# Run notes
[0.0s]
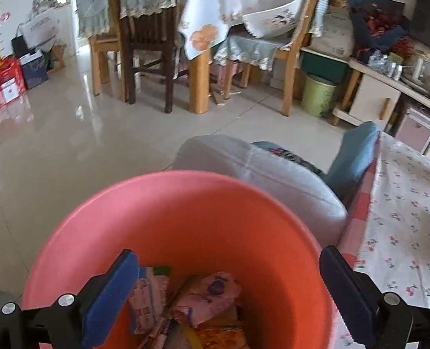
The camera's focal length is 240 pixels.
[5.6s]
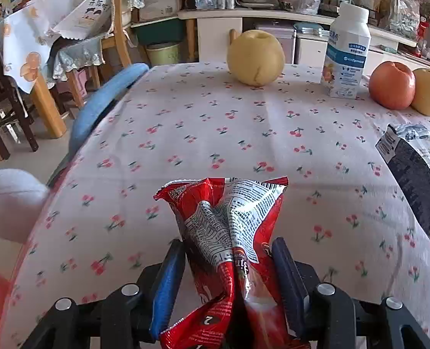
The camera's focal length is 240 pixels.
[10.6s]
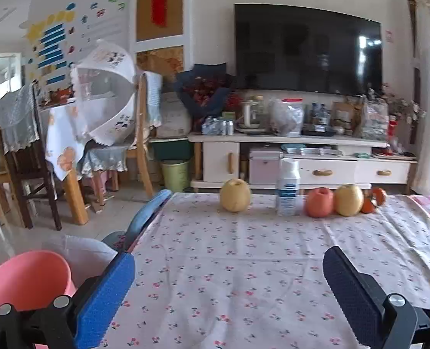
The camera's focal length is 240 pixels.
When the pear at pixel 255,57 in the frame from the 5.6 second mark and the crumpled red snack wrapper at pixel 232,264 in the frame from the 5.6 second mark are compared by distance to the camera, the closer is the crumpled red snack wrapper.
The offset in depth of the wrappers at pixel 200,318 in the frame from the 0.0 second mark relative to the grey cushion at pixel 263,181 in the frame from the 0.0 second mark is -0.07 m.
